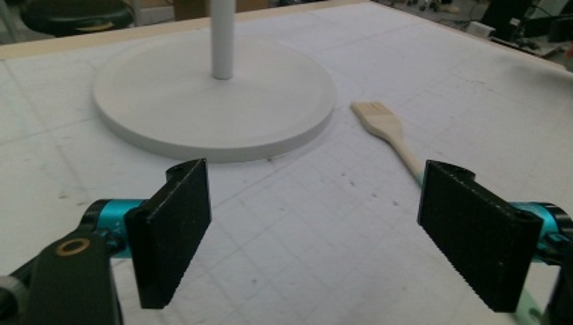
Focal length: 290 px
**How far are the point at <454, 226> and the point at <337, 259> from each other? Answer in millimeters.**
About 82 millimeters.

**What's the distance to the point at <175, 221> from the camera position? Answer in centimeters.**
About 7.8 centimeters.

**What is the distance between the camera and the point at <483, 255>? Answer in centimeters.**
About 7.4 centimeters.

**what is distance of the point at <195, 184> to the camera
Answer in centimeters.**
About 9.3 centimeters.

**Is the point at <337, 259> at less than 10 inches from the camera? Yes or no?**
Yes.

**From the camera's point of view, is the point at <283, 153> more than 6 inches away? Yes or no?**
Yes.

